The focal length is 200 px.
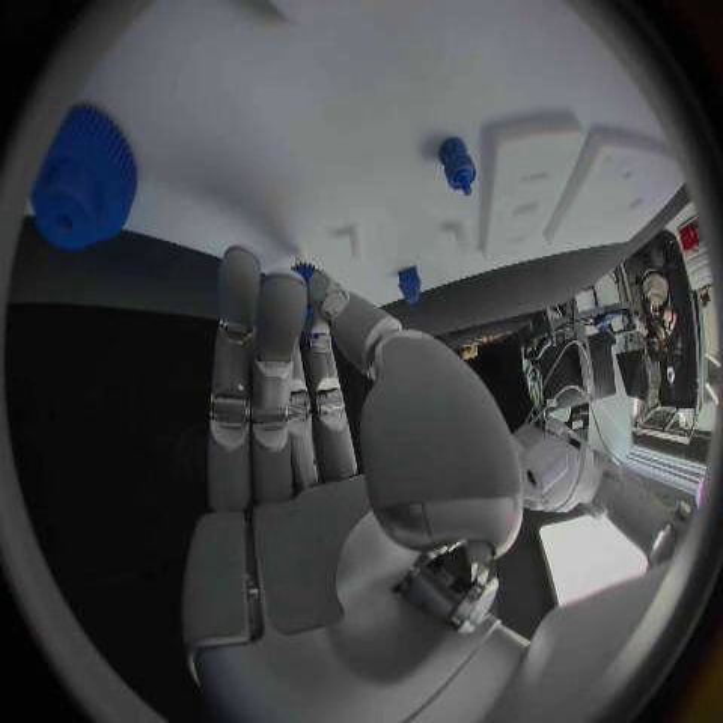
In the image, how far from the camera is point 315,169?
0.075m

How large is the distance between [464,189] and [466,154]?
0.013 meters

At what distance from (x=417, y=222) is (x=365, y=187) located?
0.046 m

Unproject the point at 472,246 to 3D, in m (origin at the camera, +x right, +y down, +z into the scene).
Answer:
(0.100, -0.079, 0.148)

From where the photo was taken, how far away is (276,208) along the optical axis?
9.1 cm

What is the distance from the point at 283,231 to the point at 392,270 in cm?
10.5

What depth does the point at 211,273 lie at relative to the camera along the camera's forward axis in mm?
132

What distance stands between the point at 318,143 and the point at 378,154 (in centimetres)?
2.6

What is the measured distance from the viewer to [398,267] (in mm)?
176

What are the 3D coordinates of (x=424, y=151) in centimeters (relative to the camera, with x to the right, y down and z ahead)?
(3.1, -7.5, 7.0)

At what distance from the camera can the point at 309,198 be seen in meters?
0.090

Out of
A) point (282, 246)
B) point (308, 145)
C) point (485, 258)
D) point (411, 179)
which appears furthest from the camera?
point (485, 258)

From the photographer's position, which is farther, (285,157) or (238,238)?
(238,238)

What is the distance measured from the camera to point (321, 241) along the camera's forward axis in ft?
0.414

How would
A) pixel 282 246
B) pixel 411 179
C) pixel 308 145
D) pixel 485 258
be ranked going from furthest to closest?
pixel 485 258, pixel 282 246, pixel 411 179, pixel 308 145

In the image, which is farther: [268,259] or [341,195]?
[268,259]

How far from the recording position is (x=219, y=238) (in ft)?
0.323

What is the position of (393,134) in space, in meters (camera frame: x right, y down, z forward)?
(0.016, -0.074, 0.062)

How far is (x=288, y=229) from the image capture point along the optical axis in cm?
10.9

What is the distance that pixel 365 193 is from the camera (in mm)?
93

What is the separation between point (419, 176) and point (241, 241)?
10.7 centimetres

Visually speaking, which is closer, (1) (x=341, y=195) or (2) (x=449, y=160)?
(2) (x=449, y=160)
